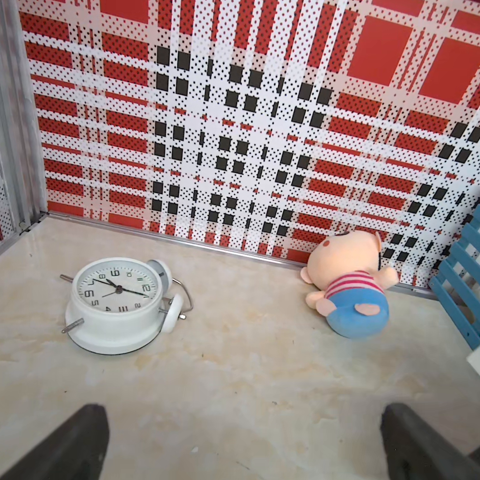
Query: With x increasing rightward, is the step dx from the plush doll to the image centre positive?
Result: no
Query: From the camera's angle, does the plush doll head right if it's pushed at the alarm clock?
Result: no
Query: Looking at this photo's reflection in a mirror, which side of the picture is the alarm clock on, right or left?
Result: right
